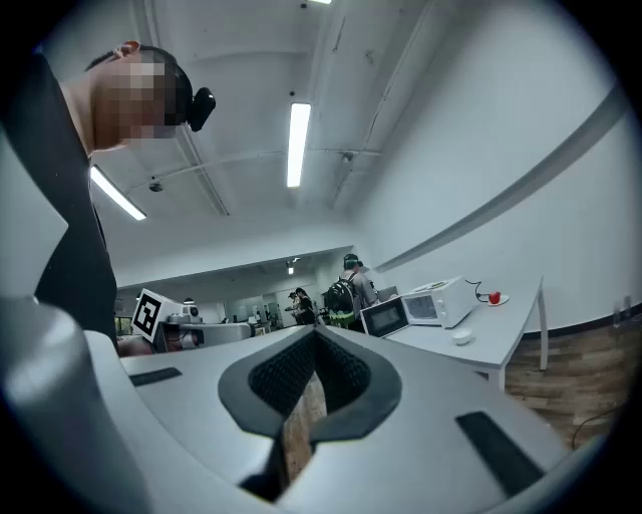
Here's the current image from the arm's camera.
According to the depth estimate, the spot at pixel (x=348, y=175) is 8.3 ft from the camera.
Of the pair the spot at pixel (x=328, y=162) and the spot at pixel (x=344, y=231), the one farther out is the spot at pixel (x=344, y=231).
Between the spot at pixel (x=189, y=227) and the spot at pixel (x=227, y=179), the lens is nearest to the spot at pixel (x=227, y=179).
